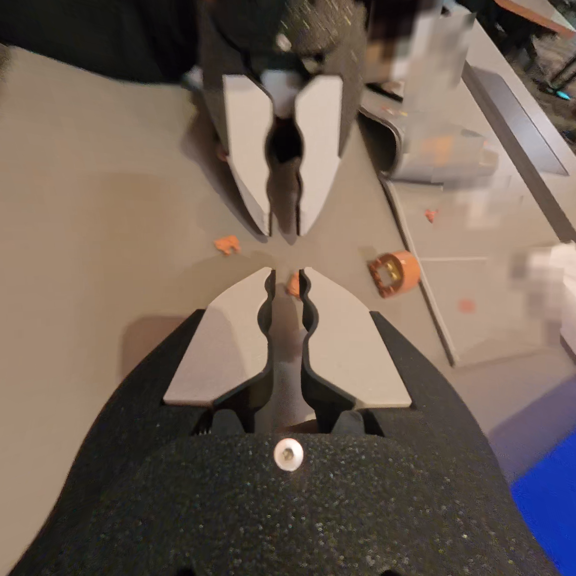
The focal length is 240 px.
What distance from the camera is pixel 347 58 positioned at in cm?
13.6

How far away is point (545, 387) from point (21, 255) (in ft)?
1.306

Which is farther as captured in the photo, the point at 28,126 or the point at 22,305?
the point at 28,126

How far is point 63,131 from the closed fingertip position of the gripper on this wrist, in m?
0.198

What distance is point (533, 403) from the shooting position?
199 mm

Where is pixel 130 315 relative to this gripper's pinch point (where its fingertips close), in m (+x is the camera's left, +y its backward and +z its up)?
(0.094, -0.001, -0.026)

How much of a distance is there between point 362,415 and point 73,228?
0.195 m

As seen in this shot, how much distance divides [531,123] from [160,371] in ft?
2.168

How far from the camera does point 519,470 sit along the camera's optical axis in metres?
0.173

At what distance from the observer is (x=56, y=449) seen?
115mm

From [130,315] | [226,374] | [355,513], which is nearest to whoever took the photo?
[355,513]

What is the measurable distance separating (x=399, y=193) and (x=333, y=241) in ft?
0.332

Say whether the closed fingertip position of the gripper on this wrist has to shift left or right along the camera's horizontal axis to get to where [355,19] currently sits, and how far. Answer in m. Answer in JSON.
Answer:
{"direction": "right", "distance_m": 0.037}

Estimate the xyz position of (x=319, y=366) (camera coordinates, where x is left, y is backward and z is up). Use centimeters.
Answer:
(-1.0, -7.3, -2.4)

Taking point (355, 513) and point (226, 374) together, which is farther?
point (226, 374)

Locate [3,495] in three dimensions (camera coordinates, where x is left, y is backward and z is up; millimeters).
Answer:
(124, -105, -90)

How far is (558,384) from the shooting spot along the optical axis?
0.214 meters

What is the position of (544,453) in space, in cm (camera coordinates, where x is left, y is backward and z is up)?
(-19.6, -18.4, -12.6)

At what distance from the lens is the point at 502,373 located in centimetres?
20.2

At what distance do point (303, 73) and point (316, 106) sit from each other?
2.6cm

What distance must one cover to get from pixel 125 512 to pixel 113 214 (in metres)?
0.177

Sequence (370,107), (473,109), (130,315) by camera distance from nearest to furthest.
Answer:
1. (130,315)
2. (370,107)
3. (473,109)

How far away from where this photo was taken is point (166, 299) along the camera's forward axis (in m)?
0.154

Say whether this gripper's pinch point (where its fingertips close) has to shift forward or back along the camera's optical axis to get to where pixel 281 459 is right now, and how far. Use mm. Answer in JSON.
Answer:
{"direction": "back", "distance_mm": 92}

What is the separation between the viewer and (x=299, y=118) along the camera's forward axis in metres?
0.145

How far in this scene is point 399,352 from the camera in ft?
0.256
